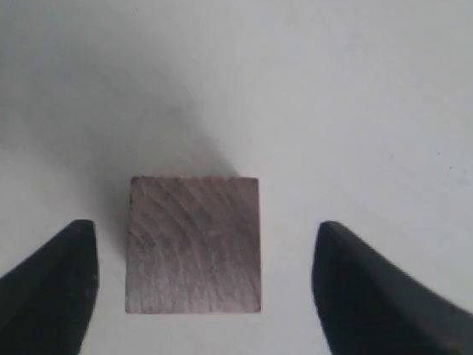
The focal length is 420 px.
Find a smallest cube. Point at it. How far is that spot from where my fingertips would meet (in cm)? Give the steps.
Where the fingertips would meet: pixel (210, 252), depth ≈ 12.0 cm
Smallest cube: pixel (193, 253), depth ≈ 11.8 cm
Forward = object depth - fingertip depth = 11.8 - 12.0 = -0.2 cm
Right of the fingertips ≈ -0.5 cm
Down from the fingertips ≈ 0.0 cm
Distance = sqrt(forward^2 + right^2 + down^2) = sqrt((-0.2)^2 + (-0.5)^2 + 0.0^2) = 0.5 cm
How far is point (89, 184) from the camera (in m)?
0.158
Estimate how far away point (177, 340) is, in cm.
15.1
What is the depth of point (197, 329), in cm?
15.2
